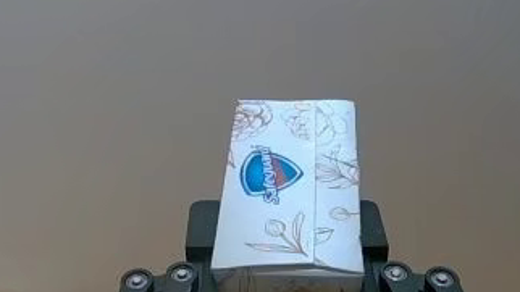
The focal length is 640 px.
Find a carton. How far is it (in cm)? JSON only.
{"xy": [293, 171], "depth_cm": 16.3}
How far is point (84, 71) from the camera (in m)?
0.41
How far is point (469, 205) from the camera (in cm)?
37.0
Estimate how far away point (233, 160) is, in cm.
16.5
